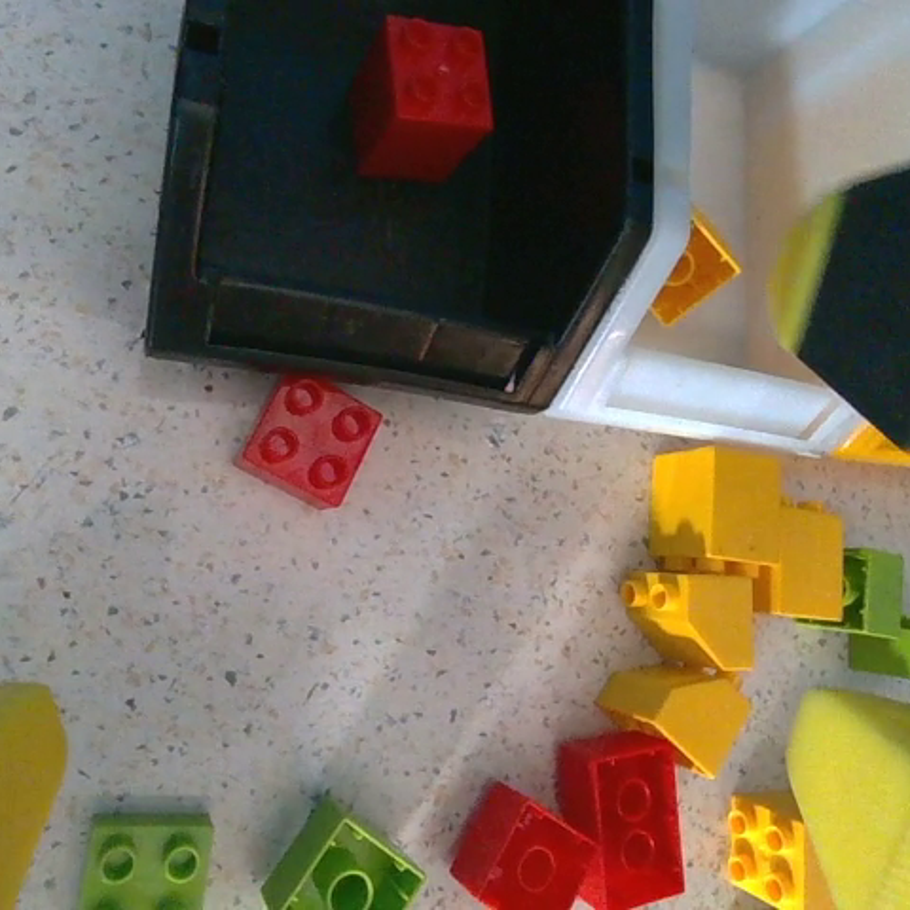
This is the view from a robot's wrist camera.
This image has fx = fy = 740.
Robot: what's my move to the black bin at 374,315 in my own frame, on all axes? -> Left: 1.4 centimeters, then up: 1.6 centimeters, then forward: 12.6 centimeters.
How far from the camera would you say the red brick at 309,440 is? -> About 21.5 centimeters.
You're trying to reach the red brick at 309,440. Move left or right? -> Left.
